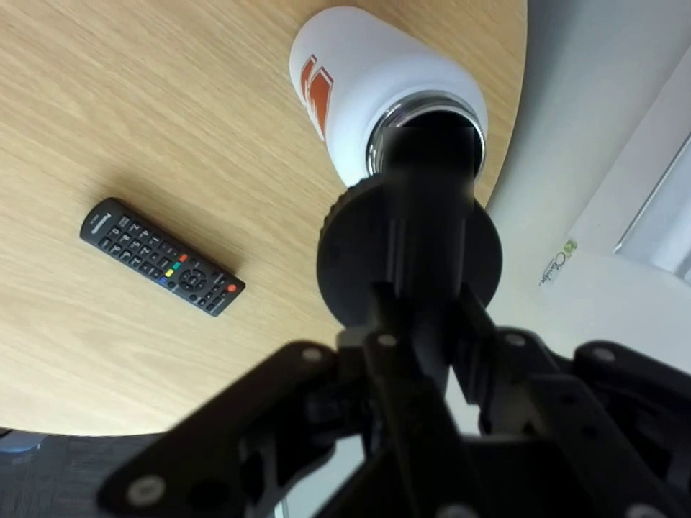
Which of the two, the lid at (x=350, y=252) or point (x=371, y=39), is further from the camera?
Point (x=371, y=39)
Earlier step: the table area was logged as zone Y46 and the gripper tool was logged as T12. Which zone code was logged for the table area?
Y46
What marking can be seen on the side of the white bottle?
It has an orange-red logo made of angular shapes.
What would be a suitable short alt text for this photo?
Robot gripper above a table with a bottle and remote
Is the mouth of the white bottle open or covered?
Open
